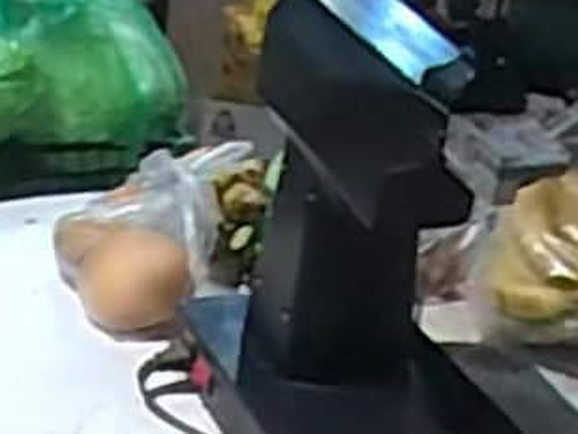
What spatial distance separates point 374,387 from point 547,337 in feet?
0.823

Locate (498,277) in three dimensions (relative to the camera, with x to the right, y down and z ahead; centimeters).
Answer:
(19.3, 5.6, 120.5)

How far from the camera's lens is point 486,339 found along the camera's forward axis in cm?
120.8

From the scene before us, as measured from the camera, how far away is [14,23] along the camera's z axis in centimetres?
150.5

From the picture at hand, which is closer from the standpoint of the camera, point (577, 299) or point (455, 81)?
point (455, 81)

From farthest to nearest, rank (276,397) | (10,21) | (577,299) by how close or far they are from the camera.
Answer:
(10,21) > (577,299) > (276,397)

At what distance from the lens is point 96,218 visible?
121.0cm

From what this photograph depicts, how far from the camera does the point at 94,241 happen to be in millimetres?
1163

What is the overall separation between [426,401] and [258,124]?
195.6 centimetres

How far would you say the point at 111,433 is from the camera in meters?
1.036

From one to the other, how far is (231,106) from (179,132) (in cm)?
109.3

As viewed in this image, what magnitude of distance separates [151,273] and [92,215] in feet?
0.285

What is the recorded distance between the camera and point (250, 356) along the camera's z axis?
40.97 inches

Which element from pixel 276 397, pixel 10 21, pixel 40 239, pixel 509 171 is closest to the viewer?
pixel 509 171

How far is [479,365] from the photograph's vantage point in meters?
1.201

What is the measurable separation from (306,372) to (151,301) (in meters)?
0.287

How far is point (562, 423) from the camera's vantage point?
1208 mm

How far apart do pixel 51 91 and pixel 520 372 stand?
669 mm

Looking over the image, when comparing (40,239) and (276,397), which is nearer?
(276,397)

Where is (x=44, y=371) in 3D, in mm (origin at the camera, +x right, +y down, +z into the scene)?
(-228, 144, 1151)

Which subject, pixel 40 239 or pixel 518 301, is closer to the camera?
pixel 518 301

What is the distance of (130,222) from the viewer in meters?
1.183

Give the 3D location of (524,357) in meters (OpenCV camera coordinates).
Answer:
(0.215, 0.130, 1.197)
